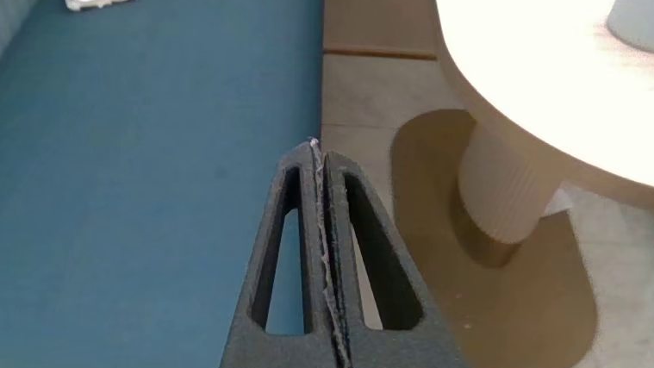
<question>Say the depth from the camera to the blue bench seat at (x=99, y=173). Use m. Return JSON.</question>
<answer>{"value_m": 0.711}</answer>
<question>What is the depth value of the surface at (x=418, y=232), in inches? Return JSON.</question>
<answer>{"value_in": 48.6}</answer>
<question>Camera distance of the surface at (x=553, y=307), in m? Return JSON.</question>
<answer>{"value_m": 1.140}</answer>
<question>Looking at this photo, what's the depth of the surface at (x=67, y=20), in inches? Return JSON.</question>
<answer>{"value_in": 37.5}</answer>
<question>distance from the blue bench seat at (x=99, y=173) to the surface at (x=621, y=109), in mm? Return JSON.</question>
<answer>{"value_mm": 588}</answer>
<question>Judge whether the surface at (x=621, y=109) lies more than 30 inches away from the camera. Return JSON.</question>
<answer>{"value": false}</answer>
